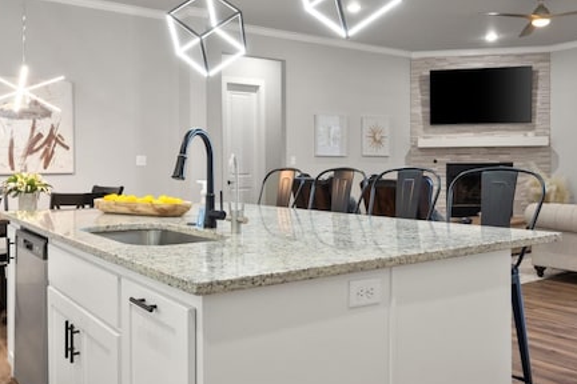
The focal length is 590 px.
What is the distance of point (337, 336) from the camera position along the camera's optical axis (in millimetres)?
1464

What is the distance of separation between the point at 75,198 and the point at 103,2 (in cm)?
245

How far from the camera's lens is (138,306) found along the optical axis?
1483mm

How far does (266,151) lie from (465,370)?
6.24m

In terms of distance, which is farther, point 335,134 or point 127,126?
point 335,134

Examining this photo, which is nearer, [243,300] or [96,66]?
[243,300]

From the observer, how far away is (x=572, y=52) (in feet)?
28.6

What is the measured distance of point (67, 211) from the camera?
319 centimetres

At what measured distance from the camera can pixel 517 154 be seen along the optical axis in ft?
30.3

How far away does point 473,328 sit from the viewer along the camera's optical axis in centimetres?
179

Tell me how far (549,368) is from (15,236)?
9.25 feet

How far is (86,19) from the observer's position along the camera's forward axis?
590cm

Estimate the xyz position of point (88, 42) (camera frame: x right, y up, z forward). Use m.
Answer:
(-2.05, 1.54, 5.91)

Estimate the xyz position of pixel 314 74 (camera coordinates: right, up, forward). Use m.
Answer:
(0.35, 1.62, 8.03)

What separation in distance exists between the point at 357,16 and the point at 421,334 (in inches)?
226

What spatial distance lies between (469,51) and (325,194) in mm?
4840

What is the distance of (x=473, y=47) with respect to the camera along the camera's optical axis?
9.08m

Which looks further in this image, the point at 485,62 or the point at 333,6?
the point at 485,62

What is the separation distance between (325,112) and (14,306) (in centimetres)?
590

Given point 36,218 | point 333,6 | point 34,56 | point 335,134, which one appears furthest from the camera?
point 335,134

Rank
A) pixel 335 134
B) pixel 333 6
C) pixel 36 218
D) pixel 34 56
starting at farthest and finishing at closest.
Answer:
pixel 335 134 > pixel 333 6 > pixel 34 56 > pixel 36 218

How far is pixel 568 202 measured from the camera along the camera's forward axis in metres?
8.74

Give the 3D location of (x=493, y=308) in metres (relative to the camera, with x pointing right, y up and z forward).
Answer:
(0.63, -0.36, 1.85)
